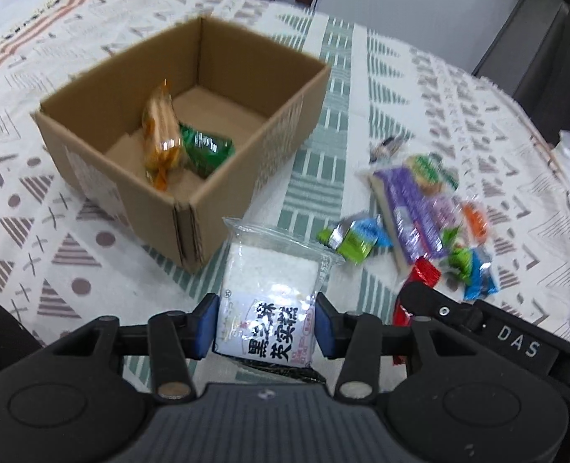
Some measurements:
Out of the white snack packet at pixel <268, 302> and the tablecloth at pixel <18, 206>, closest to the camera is the white snack packet.
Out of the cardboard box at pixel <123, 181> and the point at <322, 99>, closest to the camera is the cardboard box at pixel <123, 181>.
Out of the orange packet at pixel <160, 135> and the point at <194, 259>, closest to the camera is the point at <194, 259>.
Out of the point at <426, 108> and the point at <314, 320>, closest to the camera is the point at <314, 320>.
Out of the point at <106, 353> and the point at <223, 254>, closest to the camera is the point at <106, 353>.
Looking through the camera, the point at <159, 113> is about 10 inches away.
